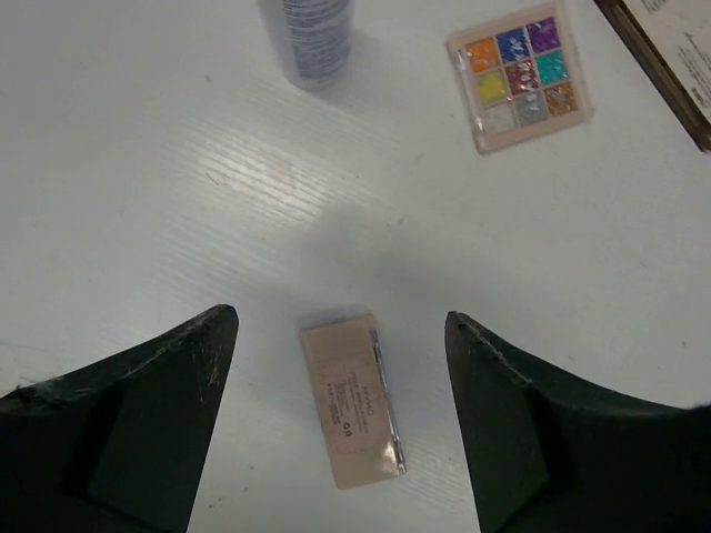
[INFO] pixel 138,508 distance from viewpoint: 0.087 m
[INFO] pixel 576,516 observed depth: 0.066 m
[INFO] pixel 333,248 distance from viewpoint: 0.267 m
